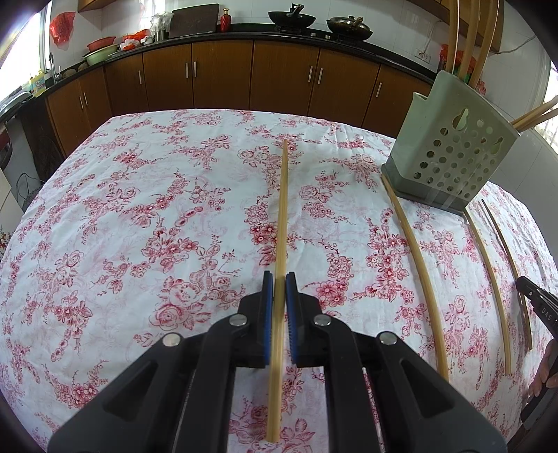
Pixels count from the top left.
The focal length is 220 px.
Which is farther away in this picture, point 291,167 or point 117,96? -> point 117,96
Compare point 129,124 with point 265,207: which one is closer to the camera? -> point 265,207
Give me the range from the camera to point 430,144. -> 0.152 m
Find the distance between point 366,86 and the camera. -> 1.031 m
